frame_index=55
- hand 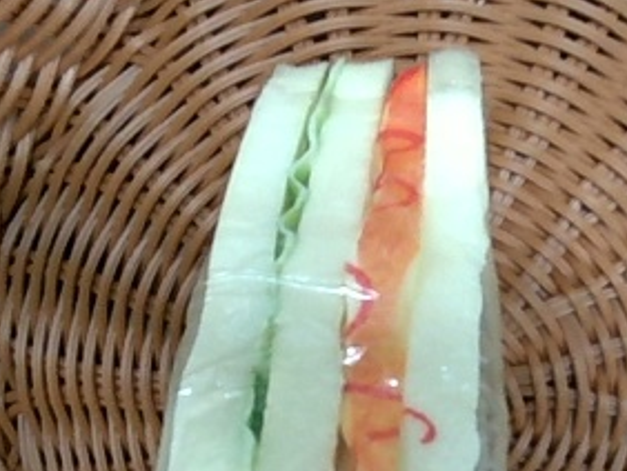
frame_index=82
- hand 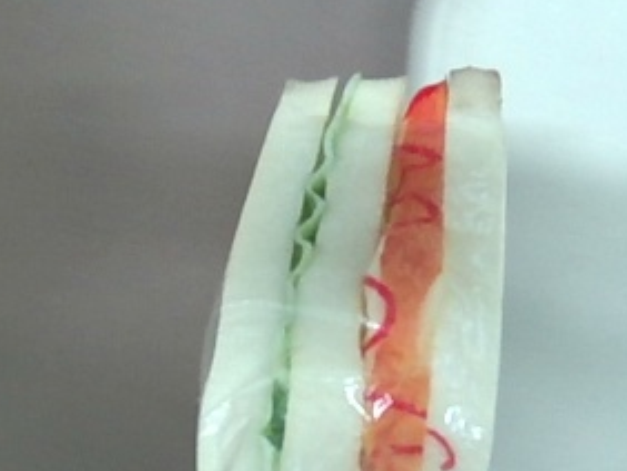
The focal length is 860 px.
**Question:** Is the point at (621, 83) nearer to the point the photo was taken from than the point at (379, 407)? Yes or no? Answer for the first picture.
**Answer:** No.

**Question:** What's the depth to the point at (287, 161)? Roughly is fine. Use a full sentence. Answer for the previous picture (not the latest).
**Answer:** The camera sees the point at (287, 161) at a depth of 17 centimeters.

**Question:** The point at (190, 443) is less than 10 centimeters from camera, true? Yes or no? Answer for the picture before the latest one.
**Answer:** No.

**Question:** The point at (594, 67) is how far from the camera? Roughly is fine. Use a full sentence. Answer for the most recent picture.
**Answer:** The camera depth at the point at (594, 67) is 27 centimeters.

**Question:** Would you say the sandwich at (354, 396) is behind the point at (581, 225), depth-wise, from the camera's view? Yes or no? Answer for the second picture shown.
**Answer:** No.

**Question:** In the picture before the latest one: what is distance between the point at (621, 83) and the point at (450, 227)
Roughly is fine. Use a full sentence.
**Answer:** The distance from the point at (621, 83) to the point at (450, 227) is 7 centimeters.

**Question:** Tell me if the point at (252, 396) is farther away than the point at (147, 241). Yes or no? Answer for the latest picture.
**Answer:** No.

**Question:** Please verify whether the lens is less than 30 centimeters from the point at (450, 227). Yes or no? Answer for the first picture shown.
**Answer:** Yes.

